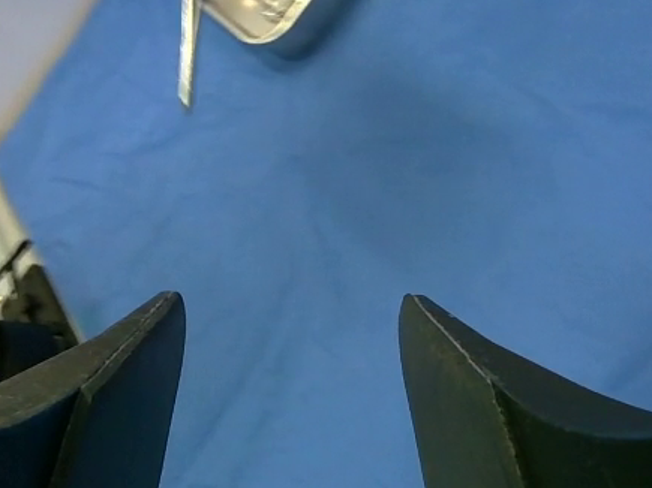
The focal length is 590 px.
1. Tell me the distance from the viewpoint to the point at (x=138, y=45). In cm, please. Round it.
56
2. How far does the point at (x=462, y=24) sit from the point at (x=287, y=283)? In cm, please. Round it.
21
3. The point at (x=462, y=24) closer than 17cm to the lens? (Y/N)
N
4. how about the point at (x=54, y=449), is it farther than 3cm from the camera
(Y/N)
Y
